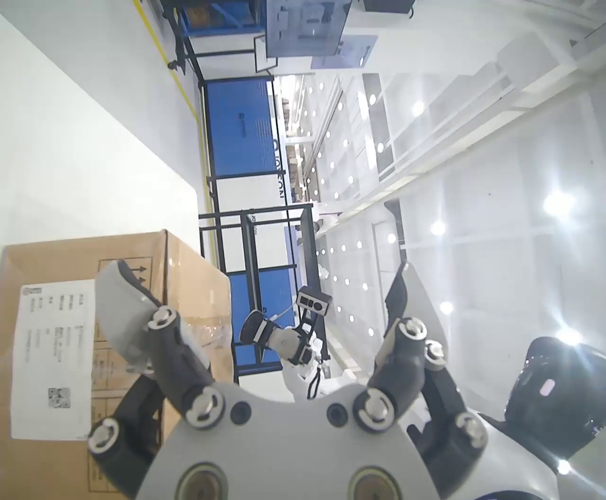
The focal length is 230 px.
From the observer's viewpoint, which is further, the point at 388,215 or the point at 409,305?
the point at 388,215

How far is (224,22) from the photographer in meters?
2.34

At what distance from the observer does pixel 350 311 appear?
5.70 meters

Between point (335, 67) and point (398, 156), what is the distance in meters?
2.22

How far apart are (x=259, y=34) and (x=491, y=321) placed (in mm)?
5601

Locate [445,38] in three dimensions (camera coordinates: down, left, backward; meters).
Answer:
(-2.850, -2.061, -2.718)

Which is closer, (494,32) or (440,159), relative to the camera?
(494,32)

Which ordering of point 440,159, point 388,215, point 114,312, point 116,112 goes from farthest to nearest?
point 388,215 → point 440,159 → point 116,112 → point 114,312

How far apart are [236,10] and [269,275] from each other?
3.01 metres

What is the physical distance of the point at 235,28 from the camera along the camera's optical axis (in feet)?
7.94

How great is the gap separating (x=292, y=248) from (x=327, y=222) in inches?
107.44

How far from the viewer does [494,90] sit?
3.18 metres

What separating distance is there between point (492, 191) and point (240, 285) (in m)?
4.43

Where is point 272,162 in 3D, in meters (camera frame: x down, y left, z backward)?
(-1.337, 0.252, -3.303)

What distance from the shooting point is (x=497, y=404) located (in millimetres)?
3370

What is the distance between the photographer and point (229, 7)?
2119mm

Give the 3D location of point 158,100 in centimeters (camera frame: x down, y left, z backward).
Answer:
(-136.8, 116.3, -193.3)

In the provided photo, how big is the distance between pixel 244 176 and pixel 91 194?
3177mm

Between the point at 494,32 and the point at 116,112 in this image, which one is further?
the point at 494,32

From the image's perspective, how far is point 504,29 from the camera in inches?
102.96

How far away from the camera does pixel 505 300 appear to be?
3638mm

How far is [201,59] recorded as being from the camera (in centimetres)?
286.5

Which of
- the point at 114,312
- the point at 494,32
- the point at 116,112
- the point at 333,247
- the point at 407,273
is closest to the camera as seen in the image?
the point at 114,312
